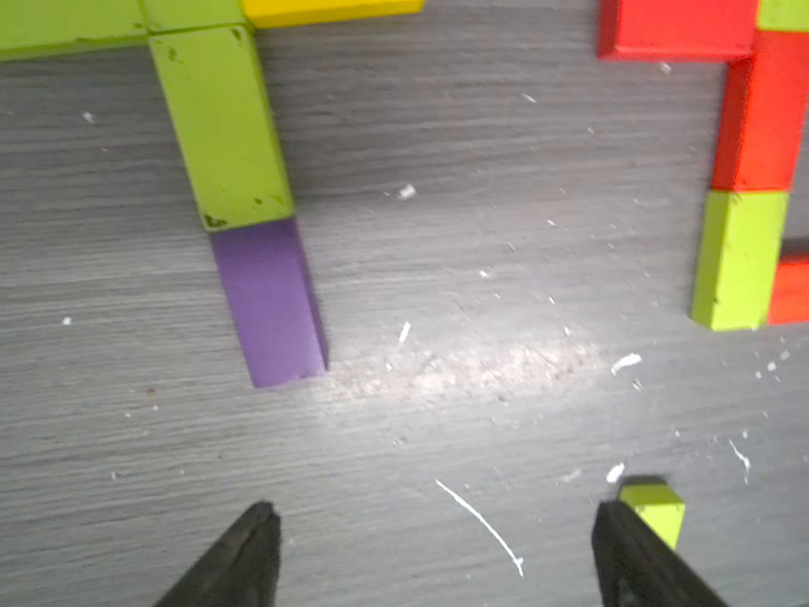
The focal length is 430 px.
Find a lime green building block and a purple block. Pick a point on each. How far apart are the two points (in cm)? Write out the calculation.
Lime green building block: at (206, 61), depth ≈ 14.4 cm
Purple block: at (261, 262), depth ≈ 16.0 cm
Difference in the image plane ≈ 6.3 cm
Depth difference = 16.0 - 14.4 = 1.6 cm
Total distance = √(difference in the image plane² + depth difference²) = √(6.3² + 1.6²) = 6.5 cm
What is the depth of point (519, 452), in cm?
21.6
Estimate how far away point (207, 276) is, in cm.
17.2
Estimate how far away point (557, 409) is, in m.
0.213
